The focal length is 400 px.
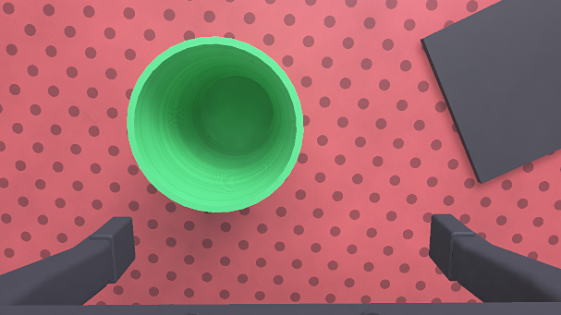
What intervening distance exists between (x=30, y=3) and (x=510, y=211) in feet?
1.14

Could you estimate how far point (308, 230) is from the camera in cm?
28.0

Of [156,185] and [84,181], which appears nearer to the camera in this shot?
[156,185]

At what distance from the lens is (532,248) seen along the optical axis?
283 millimetres

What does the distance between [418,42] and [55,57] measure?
0.771 feet

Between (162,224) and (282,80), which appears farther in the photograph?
(162,224)

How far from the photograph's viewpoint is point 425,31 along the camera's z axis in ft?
0.84

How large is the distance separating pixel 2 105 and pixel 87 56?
0.07m

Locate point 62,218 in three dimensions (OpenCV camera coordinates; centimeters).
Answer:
(-15.3, 4.3, 27.7)

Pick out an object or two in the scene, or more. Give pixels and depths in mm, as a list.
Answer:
- cup (214,124): 262 mm
- tile (508,78): 255 mm

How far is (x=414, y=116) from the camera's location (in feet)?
0.87

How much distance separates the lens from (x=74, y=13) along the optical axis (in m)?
0.25

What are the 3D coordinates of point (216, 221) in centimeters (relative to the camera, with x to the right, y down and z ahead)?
(-4.5, 4.5, 27.8)

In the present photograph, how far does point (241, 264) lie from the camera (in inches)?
11.19

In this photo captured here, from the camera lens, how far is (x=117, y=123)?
0.870ft

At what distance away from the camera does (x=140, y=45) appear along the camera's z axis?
0.26 meters

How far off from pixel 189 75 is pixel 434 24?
0.521 feet
